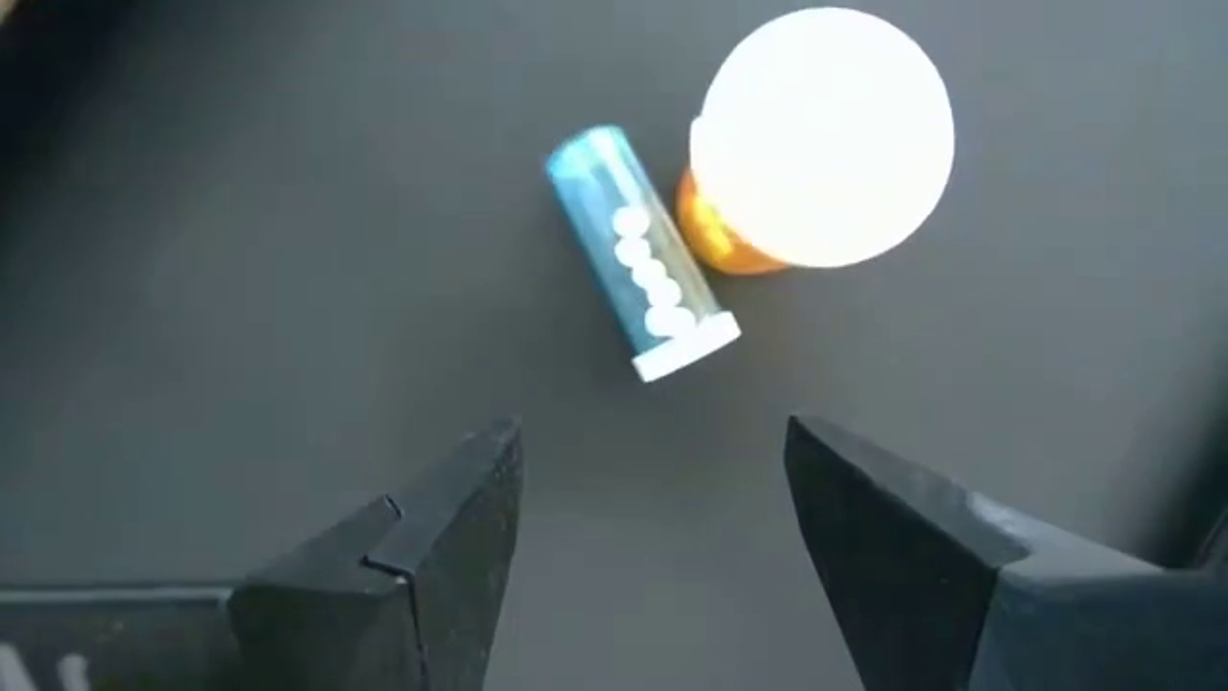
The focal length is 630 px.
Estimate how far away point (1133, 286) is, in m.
0.175
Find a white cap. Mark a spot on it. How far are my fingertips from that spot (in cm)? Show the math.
Where the fingertips would meet: pixel (671, 447), depth ≈ 10.9 cm
White cap: pixel (826, 125), depth ≈ 10.7 cm
Ahead = object depth - fingertip depth = 10.7 - 10.9 = -0.2 cm
Right of the fingertips ≈ 2.6 cm
Down from the fingertips ≈ -5.6 cm
Total distance = √(ahead² + right² + down²) = √((-0.2)² + 2.6² + (-5.6)²) = 6.2 cm
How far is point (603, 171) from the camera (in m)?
0.154
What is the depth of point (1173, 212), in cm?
17.4
